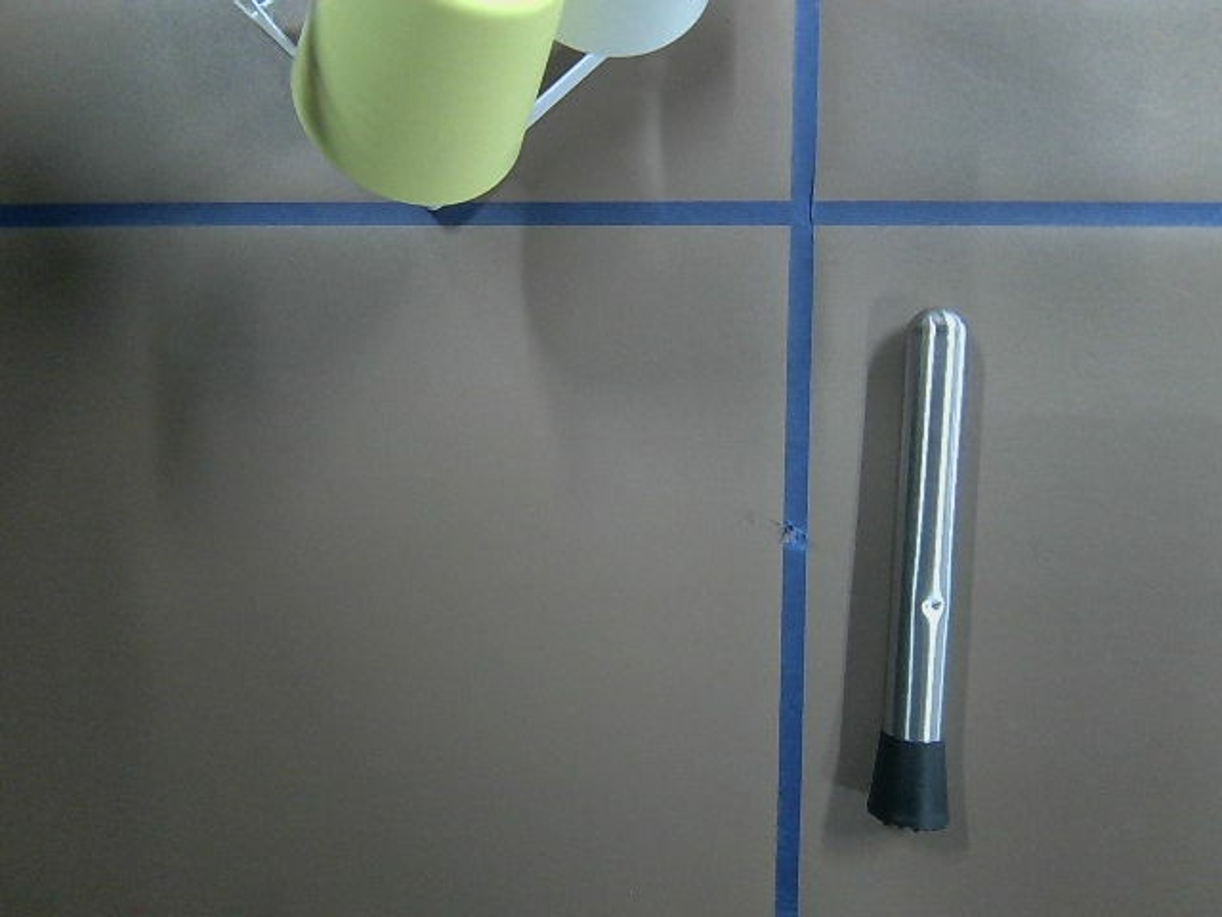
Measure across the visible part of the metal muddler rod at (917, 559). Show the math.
Real span ≈ 20.4 cm
Opposite edges: (907, 825), (927, 312)
Span in the image = √((927 − 907)² + (825 − 312)²) = 513 px
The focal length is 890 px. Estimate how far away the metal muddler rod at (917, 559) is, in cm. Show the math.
Depth = focal length × real span ÷ span in the image = 890 × 20.4 ÷ 513 = 35.4 cm
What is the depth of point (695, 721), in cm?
38.1
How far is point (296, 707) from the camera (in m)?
0.39
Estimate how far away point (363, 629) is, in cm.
38.4
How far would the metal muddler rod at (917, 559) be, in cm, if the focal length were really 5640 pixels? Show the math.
Depth = focal length × real span ÷ span in the image = 5640 × 20.4 ÷ 513 = 224.3 cm
